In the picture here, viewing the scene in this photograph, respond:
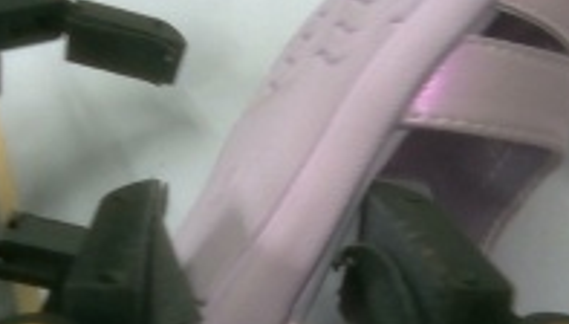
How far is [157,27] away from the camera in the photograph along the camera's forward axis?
0.22 m

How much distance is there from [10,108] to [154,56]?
117mm

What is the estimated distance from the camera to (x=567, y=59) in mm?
111

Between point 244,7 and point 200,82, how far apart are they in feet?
0.14

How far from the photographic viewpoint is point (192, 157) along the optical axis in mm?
225

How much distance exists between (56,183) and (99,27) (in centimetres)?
7.2

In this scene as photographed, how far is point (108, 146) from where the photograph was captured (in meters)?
0.25

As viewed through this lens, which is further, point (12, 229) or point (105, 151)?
point (105, 151)

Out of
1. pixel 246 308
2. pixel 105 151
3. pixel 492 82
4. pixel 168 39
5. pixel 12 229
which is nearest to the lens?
pixel 246 308

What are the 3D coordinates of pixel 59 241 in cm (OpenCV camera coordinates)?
(-6.0, 2.1, 15.9)

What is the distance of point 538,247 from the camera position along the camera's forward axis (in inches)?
6.10

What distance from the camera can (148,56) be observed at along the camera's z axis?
0.728ft

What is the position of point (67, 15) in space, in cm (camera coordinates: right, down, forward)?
(-7.3, -4.9, 20.6)

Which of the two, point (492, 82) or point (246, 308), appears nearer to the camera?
point (246, 308)

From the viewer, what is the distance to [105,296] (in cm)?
6.9

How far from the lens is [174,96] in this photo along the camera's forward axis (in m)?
0.25

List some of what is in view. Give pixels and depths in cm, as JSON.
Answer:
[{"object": "shiny straps", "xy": [486, 88], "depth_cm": 10.0}]

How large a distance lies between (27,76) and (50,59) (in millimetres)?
15
